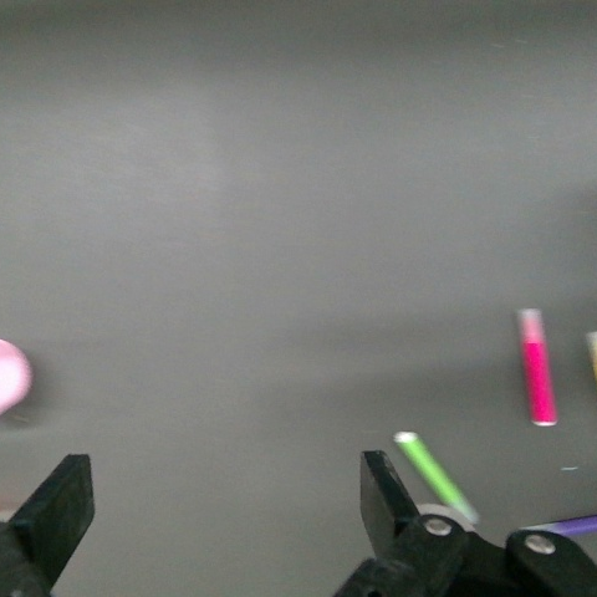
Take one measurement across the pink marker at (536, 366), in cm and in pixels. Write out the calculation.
Actual size ~ 13.3 cm
Edges: (529, 308), (545, 425)
Size in pixels = sqrt((545 - 529)**2 + (425 - 308)**2) = 118 px
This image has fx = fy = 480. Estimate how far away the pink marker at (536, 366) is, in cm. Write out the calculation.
Depth = focal length * actual size / size in pixels = 480 * 13.3 / 118 = 54.1 cm
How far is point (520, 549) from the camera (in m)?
0.097
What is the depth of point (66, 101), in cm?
49.9
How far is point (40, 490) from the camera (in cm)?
12.7
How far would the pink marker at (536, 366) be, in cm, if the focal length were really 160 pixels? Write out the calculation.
Depth = focal length * actual size / size in pixels = 160 * 13.3 / 118 = 18.0 cm
